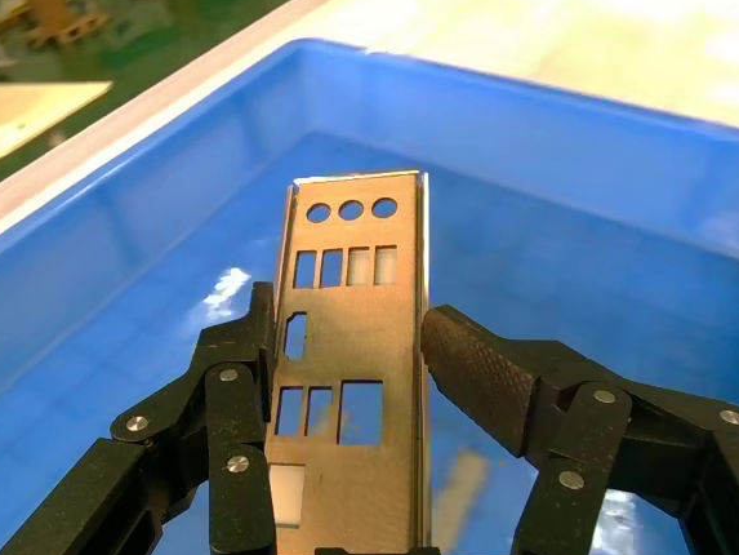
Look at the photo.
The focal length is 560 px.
The range offset of pixel (119, 5) beyond pixel (691, 146) is 367.7 cm.
In the real scene, pixel (691, 146) and pixel (119, 5) are separated by 463.0 cm, point to point.
Pixel (457, 482) appears at a camera distance of 24.6 cm.
The camera sees pixel (13, 7) at a depth of 354.7 cm.
The depth of pixel (684, 151) is 32.1 cm.
In this image, the depth of pixel (428, 89) is roughly 36.0 cm.
Pixel (359, 518) sits 14.1 cm from the camera.
From pixel (359, 518) to pixel (13, 7) it is 457.9 cm.
